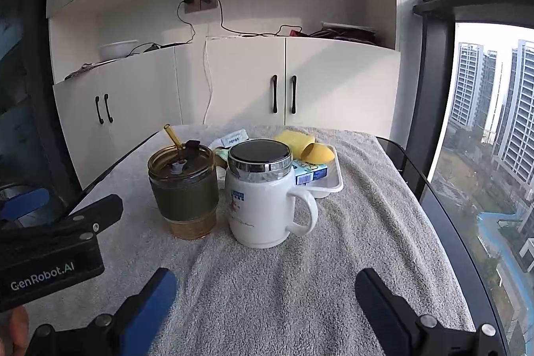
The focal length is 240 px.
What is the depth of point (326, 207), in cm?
37.9
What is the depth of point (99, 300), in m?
0.232
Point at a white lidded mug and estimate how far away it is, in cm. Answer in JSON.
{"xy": [264, 193], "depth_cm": 26.4}
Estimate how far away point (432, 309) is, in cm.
21.3
